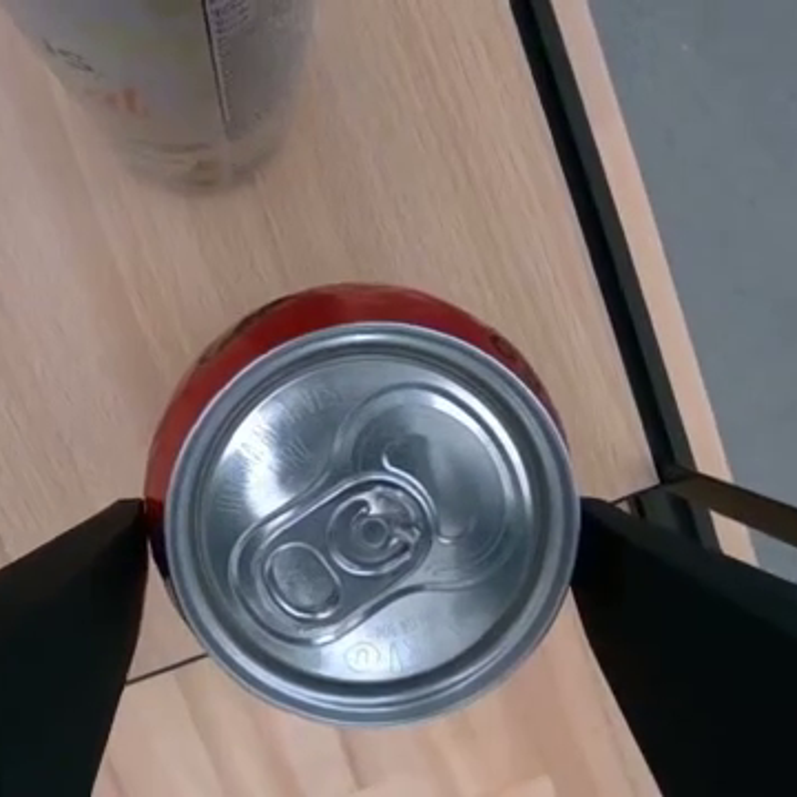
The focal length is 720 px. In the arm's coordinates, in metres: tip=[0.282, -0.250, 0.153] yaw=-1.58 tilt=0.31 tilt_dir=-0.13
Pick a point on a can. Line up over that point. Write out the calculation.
Can: at (364, 497)
Going straight down, the gripper lands at: (369, 525)
Gap right in the image: about -0.003 m
Gap up in the image: about 0.007 m
Image right, in the arm's axes = (cos(yaw), sin(yaw)) = (cos(-1.58), sin(-1.58)) = (-0.009, -1.000)
Image up, in the arm's axes = (-sin(yaw), cos(yaw)) = (1.000, -0.009)
Move = gap right * image right + gap up * image up = -0.003 * (-0.009, -1.000) + 0.007 * (1.000, -0.009) = (0.007, 0.003) m
Target = tip + move = (0.282, -0.250) + (0.007, 0.003) = (0.289, -0.247) m
Length of the move = sqrt(0.007^2 + 0.003^2) = 0.008 m
Lined up before moving (within 0.02 m)? 0.008 < 0.02, so yes
